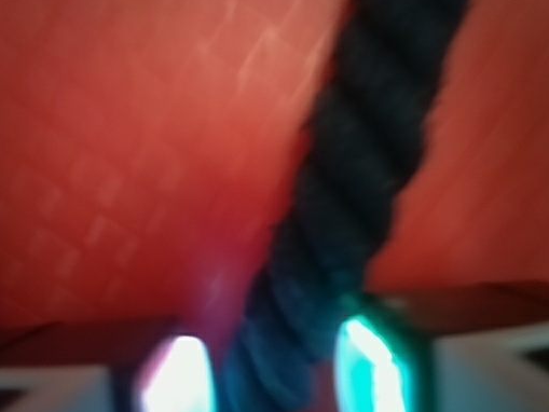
I want to know how far point (36, 275) is from the camera. Report lengths in mm. Roughly is fine.

about 75 mm

depth from camera for point (452, 237)
Report lengths in mm. Roughly is fine.

about 75 mm

Point (522, 47) from point (201, 100), distance (mm)? Roughly is fine.

about 68 mm

Using depth, how far is point (14, 138) from point (191, 258) (mm)? Roughly is fine.

about 45 mm

Is the separation between point (201, 100) and the camera under 50 mm? Reply YES or NO.

NO

